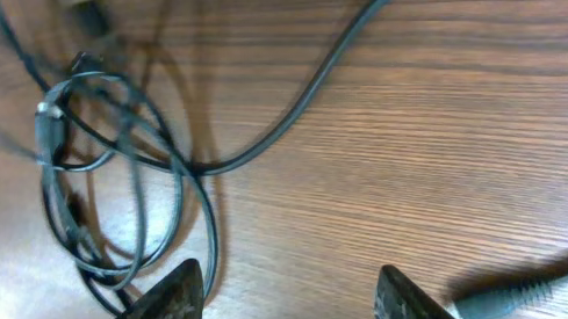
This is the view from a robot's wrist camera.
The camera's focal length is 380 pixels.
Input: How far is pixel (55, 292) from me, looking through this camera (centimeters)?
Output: 34.6
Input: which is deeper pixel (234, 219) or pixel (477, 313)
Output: pixel (234, 219)
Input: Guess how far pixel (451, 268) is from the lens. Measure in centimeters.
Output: 17.9
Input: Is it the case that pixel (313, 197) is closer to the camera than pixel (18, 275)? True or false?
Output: true
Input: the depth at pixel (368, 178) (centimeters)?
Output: 18.9
